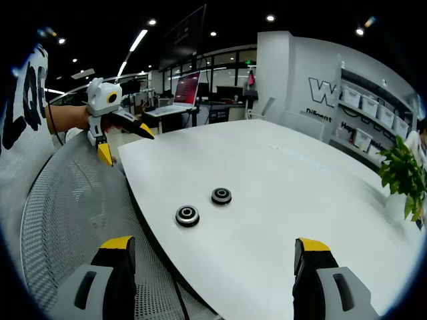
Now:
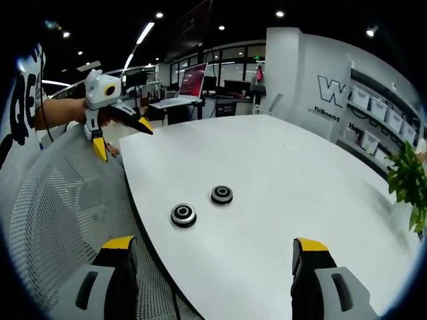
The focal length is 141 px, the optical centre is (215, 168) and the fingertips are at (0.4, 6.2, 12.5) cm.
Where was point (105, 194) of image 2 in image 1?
[109, 199]
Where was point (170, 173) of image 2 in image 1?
[171, 178]
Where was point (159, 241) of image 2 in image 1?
[165, 240]
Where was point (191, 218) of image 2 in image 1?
[194, 218]
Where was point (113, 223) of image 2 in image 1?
[119, 227]
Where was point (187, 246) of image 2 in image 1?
[192, 245]
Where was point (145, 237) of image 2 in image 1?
[150, 237]
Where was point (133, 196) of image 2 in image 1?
[136, 200]
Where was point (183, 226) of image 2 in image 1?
[187, 225]
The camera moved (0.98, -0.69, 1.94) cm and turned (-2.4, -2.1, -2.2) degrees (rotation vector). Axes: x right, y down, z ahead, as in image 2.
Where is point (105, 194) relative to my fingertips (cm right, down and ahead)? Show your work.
Same point in image 1: (109, 199)
Lens distortion: too large to triangulate
Depth by eye: about 22.8 cm
Right of the camera: about -23.1 cm
Down from the camera: about 5.4 cm
From the fingertips = (right, down, depth) - fingertips = (-23.1, 5.4, 22.8) - (0.4, 6.2, 12.5) = (-23.5, -0.8, 10.3) cm
Between the fingers? no
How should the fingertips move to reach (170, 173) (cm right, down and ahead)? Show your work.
Same point in image 1: (171, 178)
Lens distortion: small
Without the rotation = (171, 178) rotated by (2.4, 2.1, 2.2) degrees = (176, 170)
Shift in x = 176 - 170 = 6 px, too small to triangulate
Depth by eye: about 34.2 cm
Right of the camera: about -11.3 cm
Down from the camera: about 1.2 cm
From the fingertips = (right, down, depth) - fingertips = (-11.3, 1.2, 34.2) - (0.4, 6.2, 12.5) = (-11.7, -5.0, 21.7) cm
Between the fingers? no
